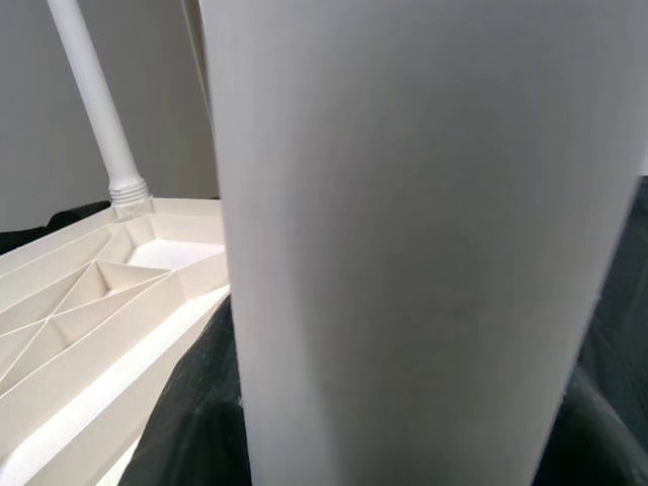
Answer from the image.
- Let me know the depth of point column 497, row 378. [m] No need to be exact. Answer in a sentence.
- By my estimate, point column 497, row 378 is 0.06 m from the camera.
- Let me know the depth of point column 318, row 57. [m] No need to be exact. Answer in a sentence.
- By my estimate, point column 318, row 57 is 0.04 m from the camera.
- Let me know the depth of point column 29, row 430. [m] No need to be exact. Answer in a sentence.
- By my estimate, point column 29, row 430 is 0.22 m from the camera.
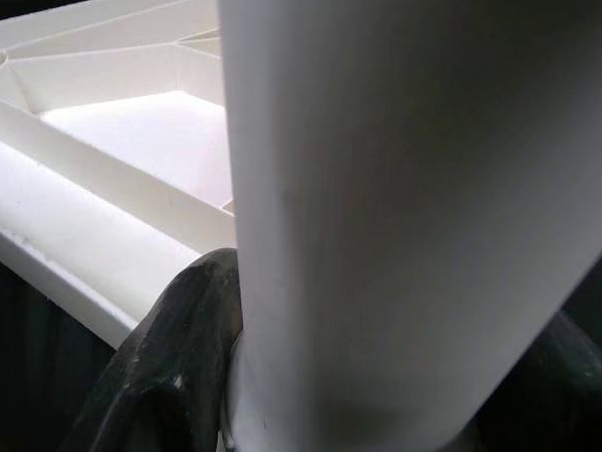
- Let me know the depth of point column 205, row 434. [m] No need to be exact. Answer in a sentence.
- By my estimate, point column 205, row 434 is 0.06 m from the camera.
- Let me know the depth of point column 577, row 424. [m] No need to be exact. Answer in a sentence.
- By my estimate, point column 577, row 424 is 0.06 m from the camera.
- Let me know the depth of point column 265, row 424. [m] No need to be exact. Answer in a sentence.
- By my estimate, point column 265, row 424 is 0.06 m from the camera.
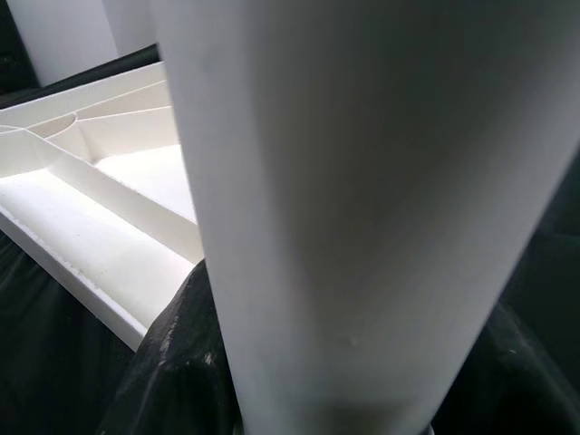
- Let me know the depth of point column 188, row 362. [m] No need to be exact. Answer in a sentence.
- By my estimate, point column 188, row 362 is 0.06 m from the camera.
- Let me know the depth of point column 372, row 33. [m] No need to be exact. Answer in a sentence.
- By my estimate, point column 372, row 33 is 0.04 m from the camera.
- Let me know the depth of point column 359, row 173. [m] No need to be exact. Answer in a sentence.
- By my estimate, point column 359, row 173 is 0.05 m from the camera.
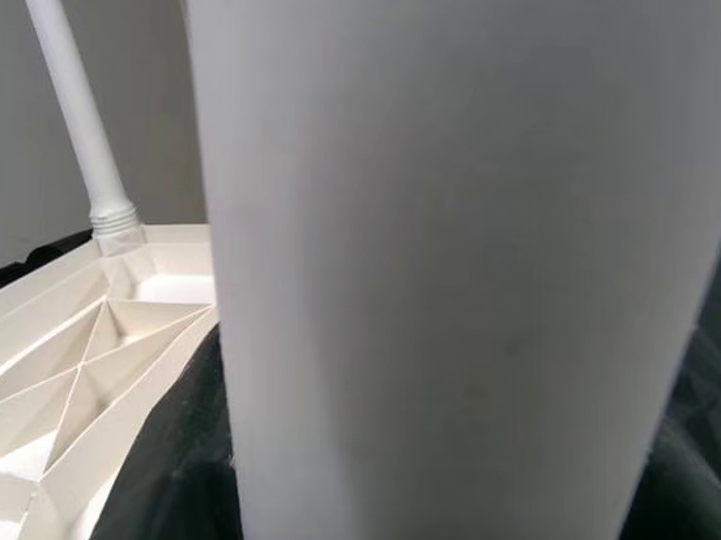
- Let me know the depth of point column 474, row 345. [m] No need to be exact. Answer in a sentence.
- By my estimate, point column 474, row 345 is 0.05 m from the camera.
- Let me know the depth of point column 349, row 243. [m] No need to be exact. Answer in a sentence.
- By my estimate, point column 349, row 243 is 0.05 m from the camera.
- Let me know the depth of point column 196, row 453. [m] No need to be exact. Answer in a sentence.
- By my estimate, point column 196, row 453 is 0.06 m from the camera.
